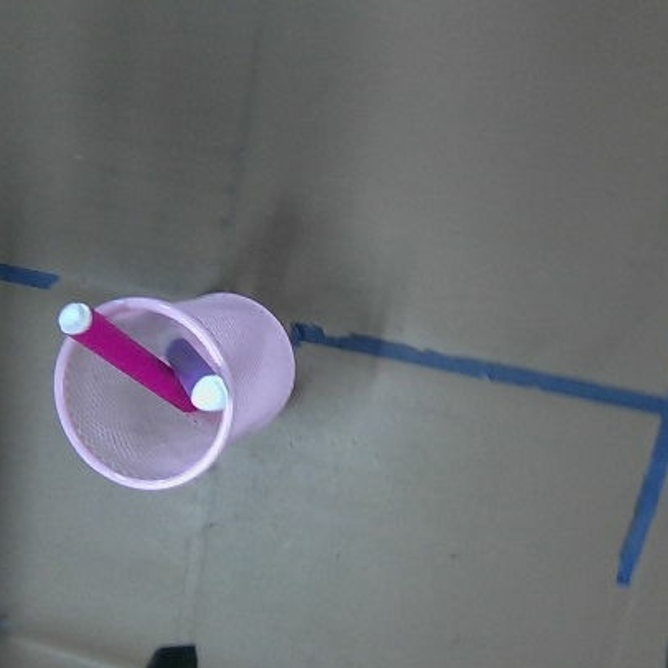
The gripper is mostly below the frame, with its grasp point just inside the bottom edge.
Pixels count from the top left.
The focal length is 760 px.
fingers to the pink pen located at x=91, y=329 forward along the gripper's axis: 18 cm
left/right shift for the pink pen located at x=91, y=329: 13 cm left
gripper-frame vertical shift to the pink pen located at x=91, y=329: 7 cm up
